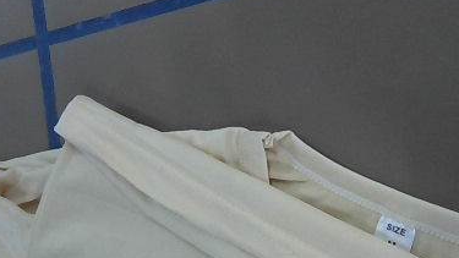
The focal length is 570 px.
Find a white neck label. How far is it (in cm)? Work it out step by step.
Position in the image: (391, 230)
Edge pixels: (378, 225), (412, 240)
Size in pixels = √((412 − 378)² + (240 − 225)²) = 37 px
Actual size ≈ 1.9 cm
Distance from the camera = focal length × actual size ÷ size in pixels = 570 × 1.9 ÷ 37 = 29.3 cm
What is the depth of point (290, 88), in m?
0.327
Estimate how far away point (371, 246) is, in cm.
29.0
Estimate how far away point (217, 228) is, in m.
0.324
